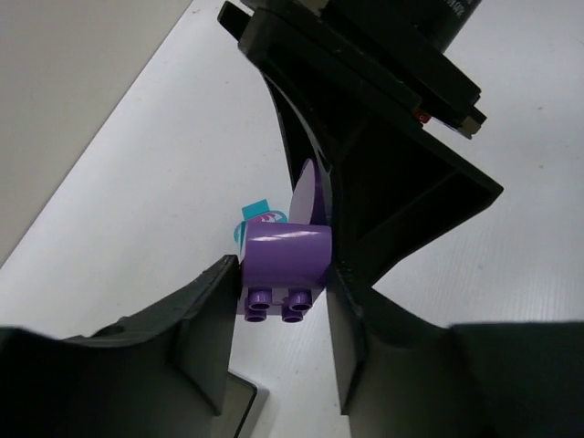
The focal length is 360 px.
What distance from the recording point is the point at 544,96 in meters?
0.454

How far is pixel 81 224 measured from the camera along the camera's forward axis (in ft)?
1.611

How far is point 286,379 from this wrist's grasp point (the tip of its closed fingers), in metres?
0.255

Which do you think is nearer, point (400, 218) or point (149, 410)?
point (149, 410)

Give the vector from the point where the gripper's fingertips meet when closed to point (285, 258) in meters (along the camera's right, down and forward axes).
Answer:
(0.003, -0.004, -0.023)

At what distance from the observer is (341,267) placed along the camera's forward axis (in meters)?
0.126

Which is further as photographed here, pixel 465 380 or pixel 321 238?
pixel 321 238

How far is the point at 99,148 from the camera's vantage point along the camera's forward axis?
0.549 meters

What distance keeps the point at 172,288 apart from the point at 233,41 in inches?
16.97

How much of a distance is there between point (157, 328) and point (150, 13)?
2.240ft

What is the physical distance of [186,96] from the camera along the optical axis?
1.855 ft

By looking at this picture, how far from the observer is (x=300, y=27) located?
84mm

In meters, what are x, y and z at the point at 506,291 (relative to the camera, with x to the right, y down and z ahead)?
(0.217, 0.069, 0.362)

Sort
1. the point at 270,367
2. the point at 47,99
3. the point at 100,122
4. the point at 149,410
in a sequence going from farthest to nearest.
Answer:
the point at 100,122 > the point at 47,99 > the point at 270,367 > the point at 149,410

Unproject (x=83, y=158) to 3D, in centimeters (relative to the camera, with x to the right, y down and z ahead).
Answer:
(-32.5, -10.1, 54.5)

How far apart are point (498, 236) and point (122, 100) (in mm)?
588

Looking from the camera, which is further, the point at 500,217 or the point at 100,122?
the point at 100,122

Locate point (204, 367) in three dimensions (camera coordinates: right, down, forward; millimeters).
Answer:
(-23, 37, 93)

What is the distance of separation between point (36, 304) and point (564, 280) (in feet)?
1.998

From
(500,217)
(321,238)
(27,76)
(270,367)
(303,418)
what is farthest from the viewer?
(27,76)

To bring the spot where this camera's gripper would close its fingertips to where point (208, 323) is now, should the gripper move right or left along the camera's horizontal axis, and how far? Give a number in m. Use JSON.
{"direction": "left", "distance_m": 0.017}

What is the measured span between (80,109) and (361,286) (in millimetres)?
579

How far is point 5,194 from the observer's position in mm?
468

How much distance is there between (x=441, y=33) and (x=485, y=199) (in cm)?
5.9

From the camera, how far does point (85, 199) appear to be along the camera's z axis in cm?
50.9

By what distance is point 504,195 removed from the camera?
40.7 cm

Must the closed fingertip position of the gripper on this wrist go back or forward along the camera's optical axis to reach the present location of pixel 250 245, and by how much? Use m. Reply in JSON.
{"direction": "back", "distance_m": 0.025}
